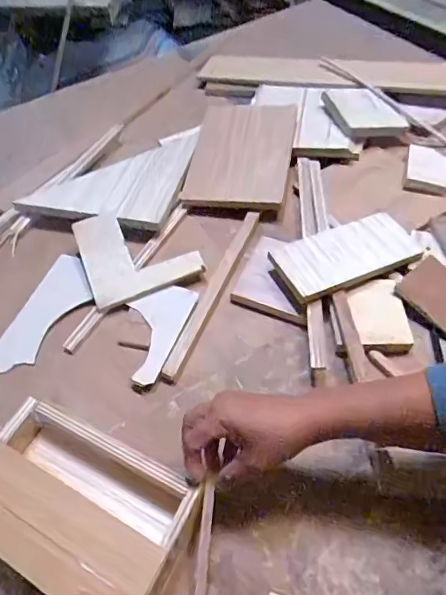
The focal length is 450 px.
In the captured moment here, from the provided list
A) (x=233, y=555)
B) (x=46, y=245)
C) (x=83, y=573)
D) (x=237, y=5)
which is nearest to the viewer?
(x=83, y=573)

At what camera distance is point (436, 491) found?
466mm

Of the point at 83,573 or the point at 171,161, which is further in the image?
the point at 171,161

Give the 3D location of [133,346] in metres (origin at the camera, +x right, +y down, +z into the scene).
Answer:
(-0.118, 0.063, 0.584)

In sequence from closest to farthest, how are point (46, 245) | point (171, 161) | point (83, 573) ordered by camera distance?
point (83, 573), point (46, 245), point (171, 161)

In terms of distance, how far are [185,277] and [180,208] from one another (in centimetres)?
16.0

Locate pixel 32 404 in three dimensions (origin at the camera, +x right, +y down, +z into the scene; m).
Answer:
(-0.211, 0.118, 0.485)

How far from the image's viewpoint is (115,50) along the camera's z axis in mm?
1560

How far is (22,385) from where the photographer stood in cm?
55.5

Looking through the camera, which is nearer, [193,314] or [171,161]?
[193,314]

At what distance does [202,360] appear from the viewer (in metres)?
0.569

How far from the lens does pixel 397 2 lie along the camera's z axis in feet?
3.649

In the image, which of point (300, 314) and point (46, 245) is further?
point (46, 245)

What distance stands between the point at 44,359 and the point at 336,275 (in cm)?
40.3

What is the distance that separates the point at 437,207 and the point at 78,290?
54.8cm

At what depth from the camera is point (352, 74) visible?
0.879 metres

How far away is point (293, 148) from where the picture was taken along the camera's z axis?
77.0cm

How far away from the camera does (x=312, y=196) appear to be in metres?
0.728

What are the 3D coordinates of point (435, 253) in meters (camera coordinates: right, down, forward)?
(0.283, -0.059, 0.629)

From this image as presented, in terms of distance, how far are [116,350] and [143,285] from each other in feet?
0.327

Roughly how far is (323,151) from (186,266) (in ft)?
1.059

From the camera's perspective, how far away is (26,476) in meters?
0.433

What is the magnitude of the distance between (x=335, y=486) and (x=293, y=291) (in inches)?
9.42
